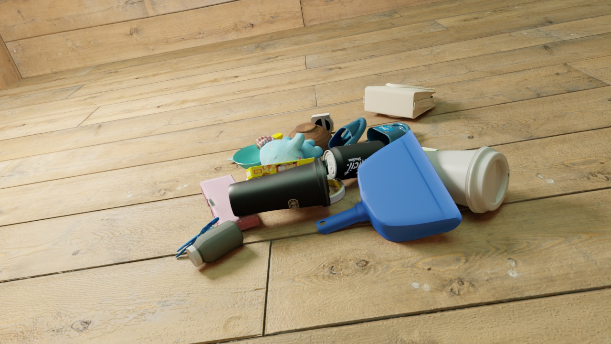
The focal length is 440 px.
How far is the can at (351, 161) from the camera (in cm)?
104.6
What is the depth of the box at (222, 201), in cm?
105.0
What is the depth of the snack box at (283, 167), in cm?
101.6
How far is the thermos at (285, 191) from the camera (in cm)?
94.7
